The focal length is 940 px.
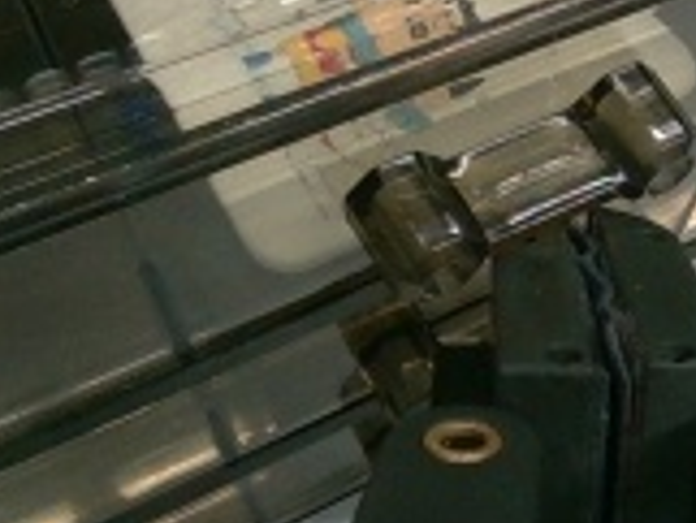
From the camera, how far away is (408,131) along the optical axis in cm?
9.1

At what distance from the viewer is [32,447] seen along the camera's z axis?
10.1 centimetres

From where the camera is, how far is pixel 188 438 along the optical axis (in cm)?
11.6

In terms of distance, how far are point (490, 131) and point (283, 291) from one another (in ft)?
0.097

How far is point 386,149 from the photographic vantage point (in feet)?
0.294

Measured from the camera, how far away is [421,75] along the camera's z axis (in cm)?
8.0

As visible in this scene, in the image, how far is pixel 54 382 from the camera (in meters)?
0.093

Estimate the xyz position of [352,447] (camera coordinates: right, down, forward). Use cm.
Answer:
(0.1, 2.7, 13.6)

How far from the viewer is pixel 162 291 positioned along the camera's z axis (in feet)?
0.292

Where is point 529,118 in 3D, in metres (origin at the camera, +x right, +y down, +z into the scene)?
(0.017, -0.013, 0.084)

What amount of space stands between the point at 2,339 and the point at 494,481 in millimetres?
44

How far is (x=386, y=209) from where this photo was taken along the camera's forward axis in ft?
0.276

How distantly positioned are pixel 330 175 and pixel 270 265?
1.2 centimetres

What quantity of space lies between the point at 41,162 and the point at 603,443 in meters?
0.049

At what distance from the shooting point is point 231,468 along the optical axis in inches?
5.07

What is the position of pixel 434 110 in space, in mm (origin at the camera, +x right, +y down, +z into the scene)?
(9, -15, 92)
